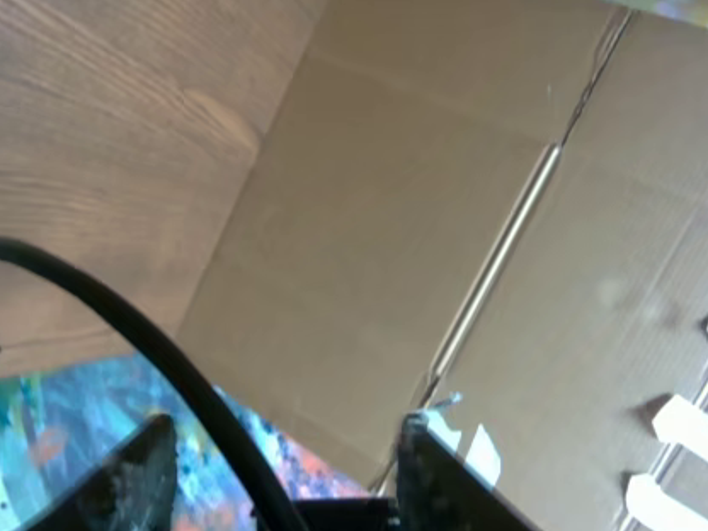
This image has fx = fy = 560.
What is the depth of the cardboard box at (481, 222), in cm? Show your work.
Physical span ≈ 69.8 cm
Opposite edges: (270, 130), (702, 320)
Span in pixels = √((702 - 270)² + (320 - 130)²) = 472 px
Distance = focal length · physical span / span in pixels = 560 · 69.8 / 472 = 82.8 cm
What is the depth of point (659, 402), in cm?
72.9
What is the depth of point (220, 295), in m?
1.004
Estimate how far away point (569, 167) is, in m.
0.789
